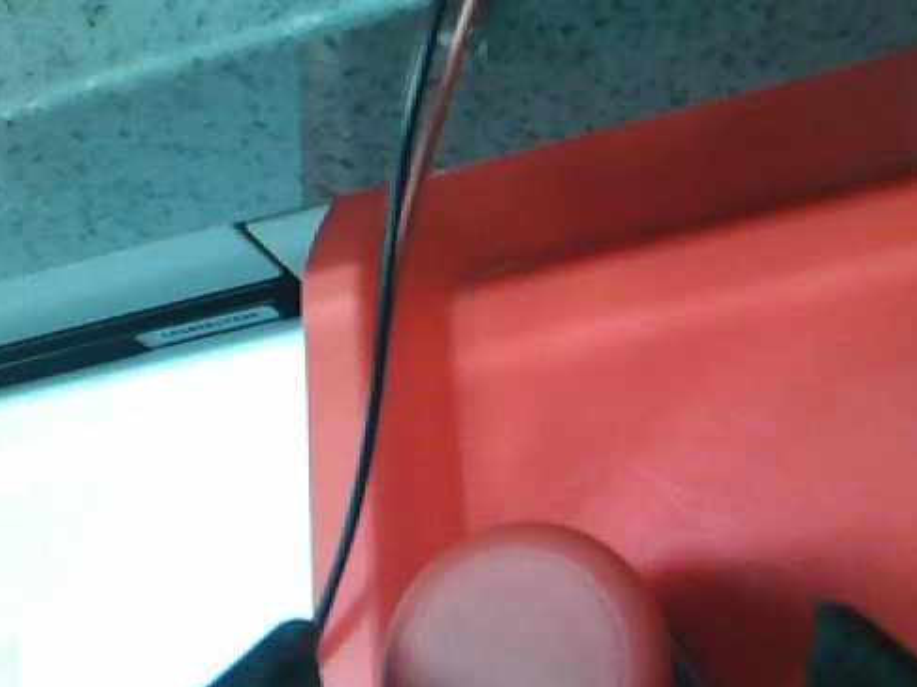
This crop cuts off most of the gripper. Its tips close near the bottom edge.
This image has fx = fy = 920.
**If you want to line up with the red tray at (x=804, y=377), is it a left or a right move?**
right

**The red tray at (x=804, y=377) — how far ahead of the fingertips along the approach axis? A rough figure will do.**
0.10 m

